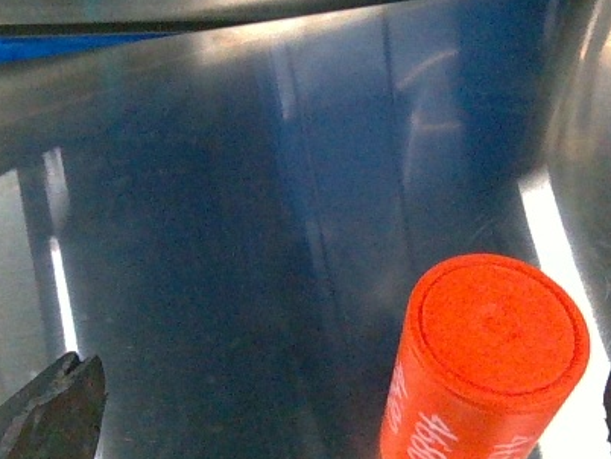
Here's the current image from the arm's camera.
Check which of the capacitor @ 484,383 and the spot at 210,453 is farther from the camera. The spot at 210,453.
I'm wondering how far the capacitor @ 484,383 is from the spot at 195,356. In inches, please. Approx. 5.3 in.
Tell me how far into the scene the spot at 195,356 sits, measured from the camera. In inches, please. Approx. 9.9 in.
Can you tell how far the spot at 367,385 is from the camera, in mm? Approx. 241 mm.
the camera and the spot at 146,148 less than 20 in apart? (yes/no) Yes.
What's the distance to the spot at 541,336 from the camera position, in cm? Approx. 16.0 cm.
